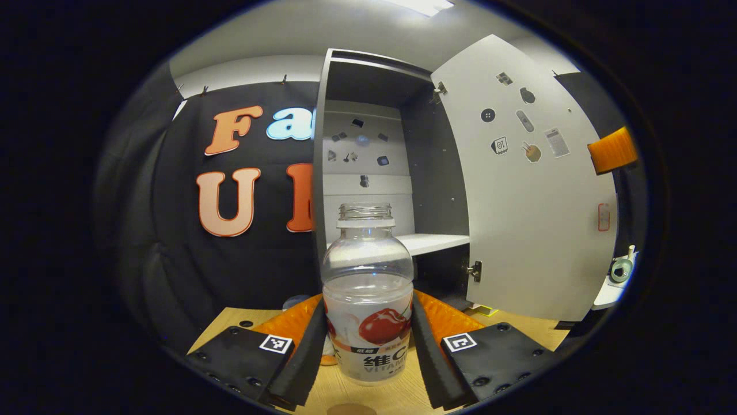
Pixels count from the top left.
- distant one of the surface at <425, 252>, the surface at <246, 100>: surface at <246, 100>
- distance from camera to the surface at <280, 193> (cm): 65
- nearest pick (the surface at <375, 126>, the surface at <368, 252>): surface at <368, 252>
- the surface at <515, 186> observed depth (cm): 27
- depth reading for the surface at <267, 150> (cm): 66
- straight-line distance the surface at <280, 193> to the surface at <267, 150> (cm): 23
